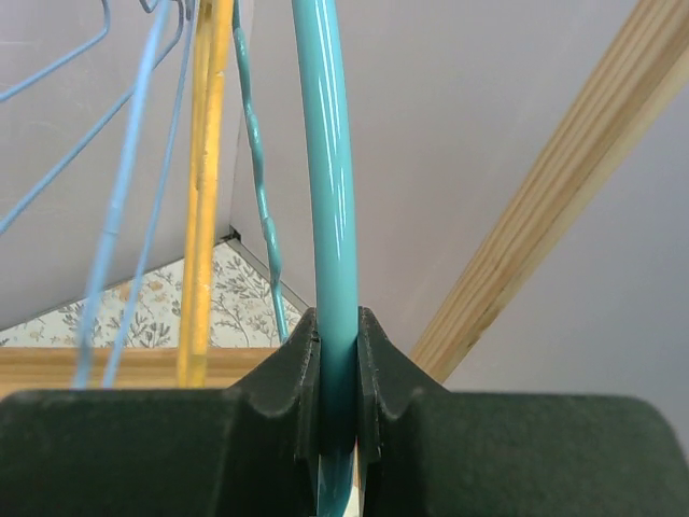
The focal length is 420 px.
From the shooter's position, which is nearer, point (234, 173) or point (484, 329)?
point (484, 329)

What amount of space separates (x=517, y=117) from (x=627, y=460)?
0.434m

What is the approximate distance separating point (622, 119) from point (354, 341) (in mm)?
225

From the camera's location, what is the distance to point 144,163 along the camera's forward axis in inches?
22.97

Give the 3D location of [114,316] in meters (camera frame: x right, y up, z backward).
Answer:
(-0.322, -0.074, -0.587)

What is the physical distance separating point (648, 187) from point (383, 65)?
29.6 centimetres

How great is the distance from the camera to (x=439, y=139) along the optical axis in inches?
18.44

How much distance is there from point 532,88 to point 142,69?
43.3cm

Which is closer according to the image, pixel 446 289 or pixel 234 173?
pixel 446 289

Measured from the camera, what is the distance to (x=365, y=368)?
0.300 ft

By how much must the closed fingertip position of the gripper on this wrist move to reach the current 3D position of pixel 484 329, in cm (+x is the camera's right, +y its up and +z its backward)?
(12.0, -3.7, -20.9)

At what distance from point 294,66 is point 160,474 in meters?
0.601

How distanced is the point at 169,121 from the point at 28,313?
33.1 cm

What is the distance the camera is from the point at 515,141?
1.369 ft

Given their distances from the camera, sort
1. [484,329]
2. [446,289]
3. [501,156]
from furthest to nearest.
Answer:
[446,289], [501,156], [484,329]

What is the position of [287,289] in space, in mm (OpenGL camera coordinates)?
(-98, -44, -728)

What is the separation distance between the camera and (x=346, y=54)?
50.6 centimetres

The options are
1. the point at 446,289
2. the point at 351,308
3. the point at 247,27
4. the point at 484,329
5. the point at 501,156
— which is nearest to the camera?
the point at 351,308

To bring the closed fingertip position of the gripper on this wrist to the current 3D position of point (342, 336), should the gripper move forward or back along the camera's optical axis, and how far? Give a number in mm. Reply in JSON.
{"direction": "back", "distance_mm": 39}

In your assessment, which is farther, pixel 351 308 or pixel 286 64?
pixel 286 64

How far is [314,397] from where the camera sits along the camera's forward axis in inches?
3.57

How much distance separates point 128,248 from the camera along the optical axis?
2.127ft

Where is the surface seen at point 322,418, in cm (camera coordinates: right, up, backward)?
(-0.6, -4.0, -10.8)

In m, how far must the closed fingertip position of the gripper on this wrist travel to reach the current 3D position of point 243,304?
0.542

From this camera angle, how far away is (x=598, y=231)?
0.391 metres

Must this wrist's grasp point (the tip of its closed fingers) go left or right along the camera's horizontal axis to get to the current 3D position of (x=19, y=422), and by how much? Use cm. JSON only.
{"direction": "left", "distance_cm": 2.4}

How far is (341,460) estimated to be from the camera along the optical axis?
4.31 inches
